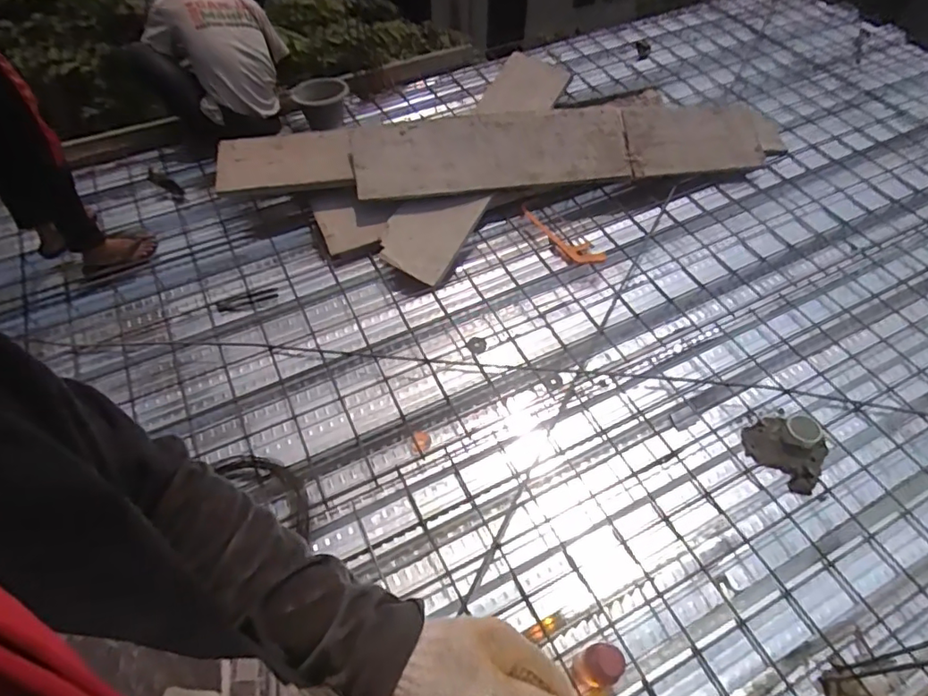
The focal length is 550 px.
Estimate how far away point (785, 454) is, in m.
1.575
